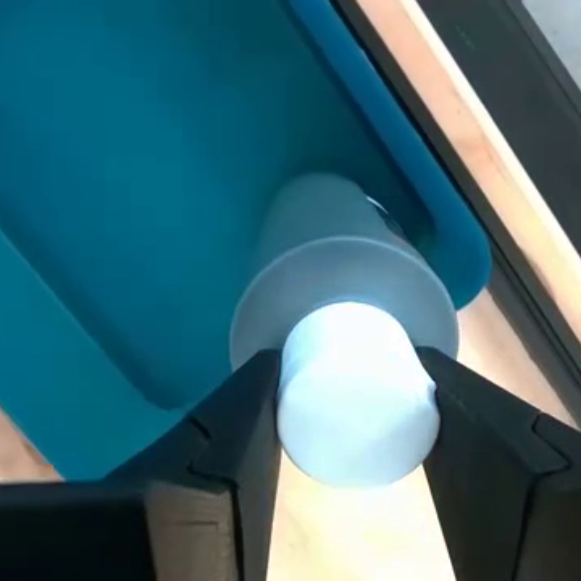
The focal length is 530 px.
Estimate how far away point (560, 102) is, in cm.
56.5
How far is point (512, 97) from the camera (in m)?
0.57
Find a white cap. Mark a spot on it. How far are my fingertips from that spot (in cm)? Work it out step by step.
Where the fingertips would meet: at (359, 378), depth ≈ 10.9 cm
White cap: at (355, 413), depth ≈ 8.6 cm
Ahead = object depth - fingertip depth = 8.6 - 10.9 = -2.3 cm
Right of the fingertips ≈ -0.3 cm
Down from the fingertips ≈ 0.2 cm
Straight-line distance = √(ahead² + right² + down²) = √((-2.3)² + (-0.3)² + 0.2²) = 2.3 cm
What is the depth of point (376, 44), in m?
0.22
